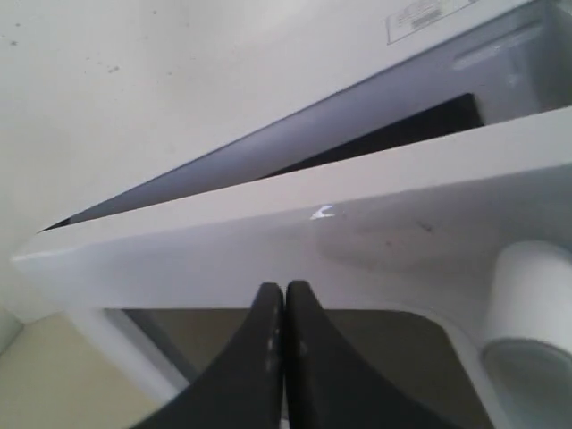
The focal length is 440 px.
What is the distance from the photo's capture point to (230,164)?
27.4 centimetres

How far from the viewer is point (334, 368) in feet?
0.249

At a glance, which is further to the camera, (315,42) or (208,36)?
(208,36)

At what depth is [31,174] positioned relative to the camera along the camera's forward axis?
0.727m

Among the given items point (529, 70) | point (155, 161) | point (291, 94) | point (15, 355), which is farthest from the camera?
point (15, 355)

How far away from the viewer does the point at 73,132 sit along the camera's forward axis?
0.664 m

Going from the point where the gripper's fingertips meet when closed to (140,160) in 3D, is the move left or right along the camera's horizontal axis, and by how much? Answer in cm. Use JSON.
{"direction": "left", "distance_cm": 11.8}

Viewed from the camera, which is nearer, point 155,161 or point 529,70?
point 529,70

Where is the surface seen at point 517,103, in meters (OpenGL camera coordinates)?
(0.116, 0.047, -0.223)

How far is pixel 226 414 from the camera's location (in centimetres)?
6.2

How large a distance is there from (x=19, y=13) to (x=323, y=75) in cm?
50.7

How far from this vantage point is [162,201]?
302mm

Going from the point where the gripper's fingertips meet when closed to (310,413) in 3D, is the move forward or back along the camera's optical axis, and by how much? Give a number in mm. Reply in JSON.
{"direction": "back", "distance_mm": 56}

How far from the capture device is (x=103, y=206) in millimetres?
306

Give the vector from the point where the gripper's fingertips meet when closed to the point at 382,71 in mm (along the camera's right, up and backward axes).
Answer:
(50, 95, -106)

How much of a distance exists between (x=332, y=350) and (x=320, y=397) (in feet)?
0.051

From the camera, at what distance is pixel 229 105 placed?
1.190ft

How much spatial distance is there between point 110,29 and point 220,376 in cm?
59.0

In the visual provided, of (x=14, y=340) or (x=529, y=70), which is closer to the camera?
(x=529, y=70)

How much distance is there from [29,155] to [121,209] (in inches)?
19.59

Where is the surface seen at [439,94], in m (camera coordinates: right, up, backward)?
(0.079, 0.052, -0.228)

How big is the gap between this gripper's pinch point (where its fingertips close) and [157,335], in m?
0.263

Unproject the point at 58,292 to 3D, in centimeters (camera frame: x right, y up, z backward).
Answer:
(-16.1, -6.9, -31.7)

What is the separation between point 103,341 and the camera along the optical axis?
33.5 cm

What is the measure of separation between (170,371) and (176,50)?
15.27 inches

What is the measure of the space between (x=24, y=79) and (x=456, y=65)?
622mm

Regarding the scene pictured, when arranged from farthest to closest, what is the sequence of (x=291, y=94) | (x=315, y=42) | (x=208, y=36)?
(x=208, y=36) → (x=315, y=42) → (x=291, y=94)
